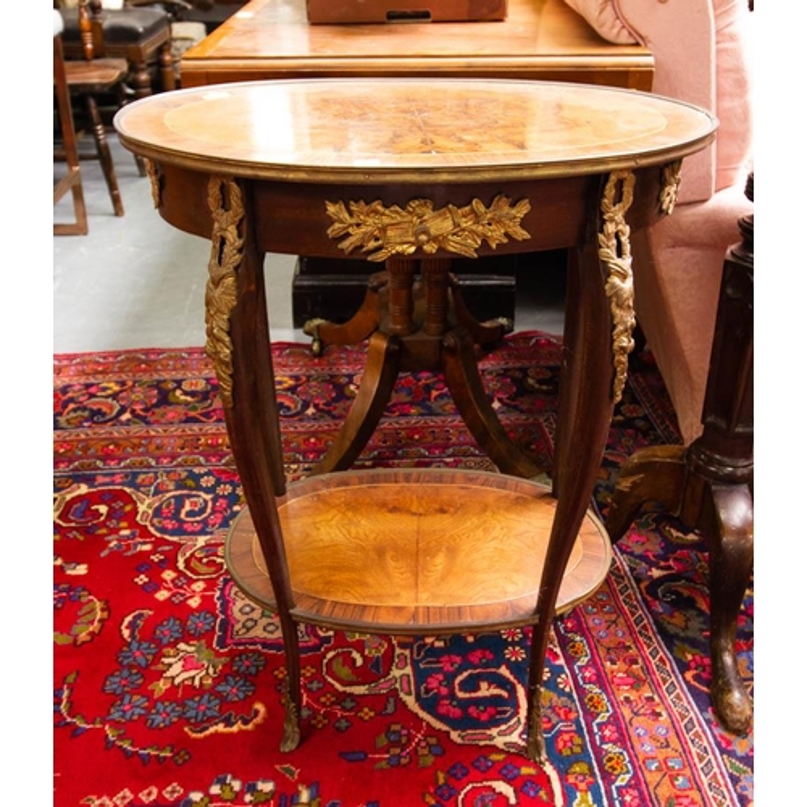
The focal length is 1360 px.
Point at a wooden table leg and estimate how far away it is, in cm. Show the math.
Pixel: (580, 410)
Opposite edges: (531, 754), (618, 173)
Apparent size = √((618 - 531)² + (754 - 173)²) = 587 px
Physical size ≈ 65.6 cm
Depth = focal length · physical size / apparent size = 1360 · 65.6 / 587 = 152.0 cm
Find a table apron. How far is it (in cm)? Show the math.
Pixel: (393, 207)
Opposite edges: (160, 212), (659, 212)
Apparent size = 659 - 160 = 499 px
Physical size ≈ 51.3 cm
Depth = focal length · physical size / apparent size = 1360 · 51.3 / 499 = 139.8 cm
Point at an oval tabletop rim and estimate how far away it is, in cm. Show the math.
Pixel: (409, 155)
Opposite edges: (118, 131), (714, 131)
Apparent size = 714 - 118 = 596 px
Physical size ≈ 62.7 cm
Depth = focal length · physical size / apparent size = 1360 · 62.7 / 596 = 143.1 cm
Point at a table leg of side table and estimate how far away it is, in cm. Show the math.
Pixel: (254, 405)
Opposite edges: (220, 183), (297, 740)
Apparent size = √((297 - 220)² + (740 - 183)²) = 562 px
Physical size ≈ 61.2 cm
Depth = focal length · physical size / apparent size = 1360 · 61.2 / 562 = 148.1 cm
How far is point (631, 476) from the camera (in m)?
1.922
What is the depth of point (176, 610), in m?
1.905
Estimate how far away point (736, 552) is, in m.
1.758
